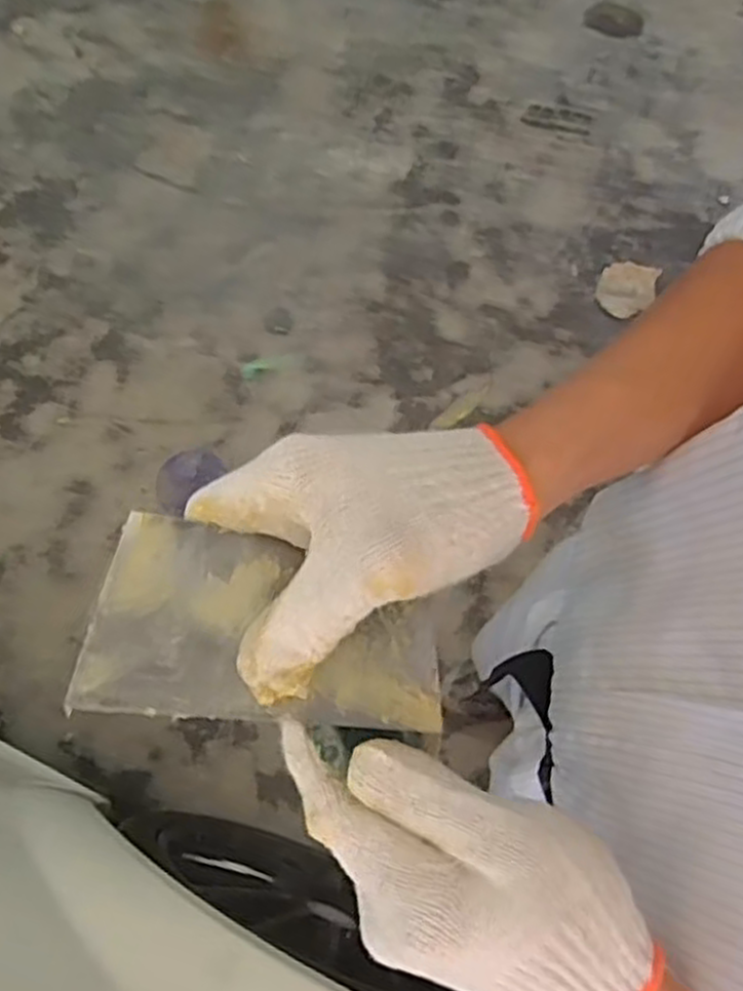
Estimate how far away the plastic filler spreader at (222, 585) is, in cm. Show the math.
Opposite edges: (89, 621), (436, 637)
Actual size ~ 13.3 cm
Apparent size = sqrt((436 - 89)**2 + (637 - 621)**2) = 347 px
Focal length ~ 790 px
Depth = focal length * actual size / apparent size = 790 * 13.3 / 347 = 30.3 cm
